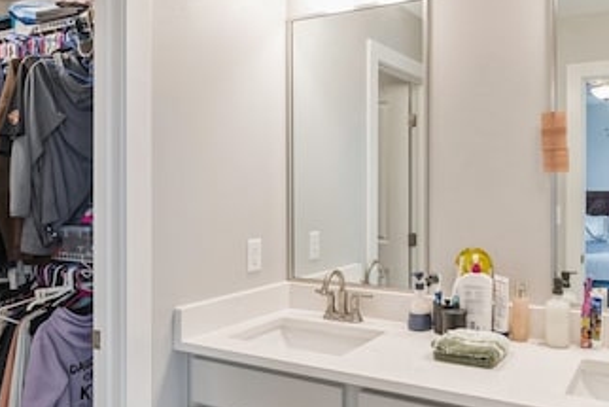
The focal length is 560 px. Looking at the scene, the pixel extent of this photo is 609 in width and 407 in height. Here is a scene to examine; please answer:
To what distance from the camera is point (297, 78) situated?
229 cm

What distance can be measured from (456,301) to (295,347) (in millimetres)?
645

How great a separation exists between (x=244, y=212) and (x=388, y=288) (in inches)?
23.7

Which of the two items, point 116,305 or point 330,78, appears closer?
point 116,305

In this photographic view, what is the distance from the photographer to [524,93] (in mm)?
1780

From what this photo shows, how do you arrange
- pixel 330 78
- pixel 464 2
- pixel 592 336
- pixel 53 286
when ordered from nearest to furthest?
pixel 592 336, pixel 464 2, pixel 330 78, pixel 53 286

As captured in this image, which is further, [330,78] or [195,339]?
[330,78]

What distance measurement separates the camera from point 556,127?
1.70 m

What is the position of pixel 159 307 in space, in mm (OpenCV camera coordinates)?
(-437, 321, 1808)

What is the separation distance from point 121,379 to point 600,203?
5.03 ft

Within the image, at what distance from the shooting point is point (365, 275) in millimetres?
2134

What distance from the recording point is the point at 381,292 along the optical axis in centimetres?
208

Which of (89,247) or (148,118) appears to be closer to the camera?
(148,118)

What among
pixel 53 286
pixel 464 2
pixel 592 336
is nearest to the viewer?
pixel 592 336

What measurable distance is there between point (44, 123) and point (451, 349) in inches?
70.8

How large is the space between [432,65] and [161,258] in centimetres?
112

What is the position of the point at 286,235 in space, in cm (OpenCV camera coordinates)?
(-6, 13, 231)

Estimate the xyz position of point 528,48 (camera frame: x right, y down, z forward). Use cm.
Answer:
(74, -51, 177)

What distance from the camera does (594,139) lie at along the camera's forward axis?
166 cm

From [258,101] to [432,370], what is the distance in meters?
1.19

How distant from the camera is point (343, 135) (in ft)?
7.30

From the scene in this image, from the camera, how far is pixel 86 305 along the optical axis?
2613 millimetres

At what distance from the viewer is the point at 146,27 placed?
1739mm
